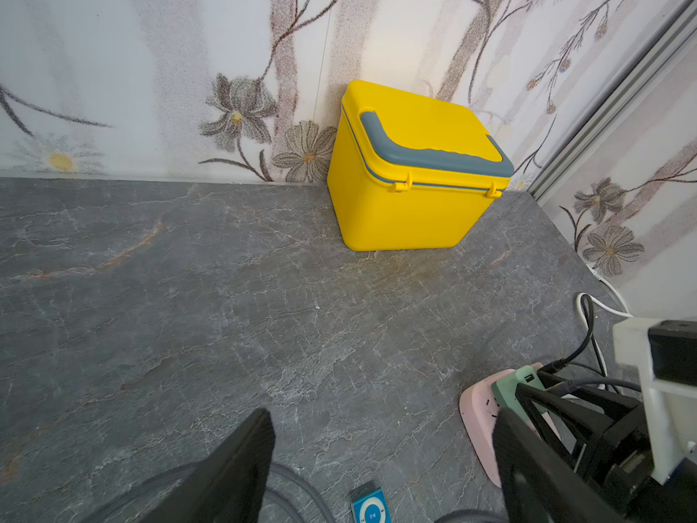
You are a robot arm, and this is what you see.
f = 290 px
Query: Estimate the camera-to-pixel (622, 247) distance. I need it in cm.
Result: Approximately 58.4 cm
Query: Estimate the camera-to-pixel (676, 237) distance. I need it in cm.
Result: Approximately 50.4 cm
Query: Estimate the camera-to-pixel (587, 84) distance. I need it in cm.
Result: Approximately 53.8 cm
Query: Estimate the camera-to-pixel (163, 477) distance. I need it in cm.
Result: Approximately 23.7 cm
